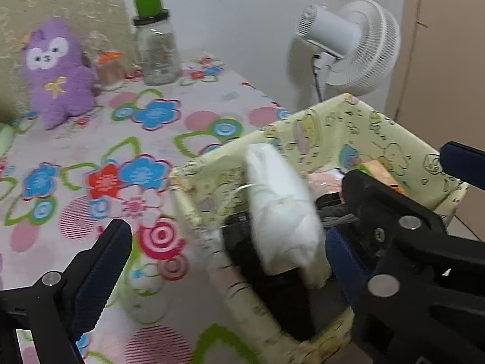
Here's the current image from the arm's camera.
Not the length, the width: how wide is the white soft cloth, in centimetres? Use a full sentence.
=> The estimated width of the white soft cloth is 3.3 cm.
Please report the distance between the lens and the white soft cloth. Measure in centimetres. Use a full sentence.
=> The white soft cloth is at a depth of 12.5 cm.
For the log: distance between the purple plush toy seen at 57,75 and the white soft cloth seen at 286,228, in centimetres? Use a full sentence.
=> The distance separating the purple plush toy seen at 57,75 and the white soft cloth seen at 286,228 is roughly 48.2 cm.
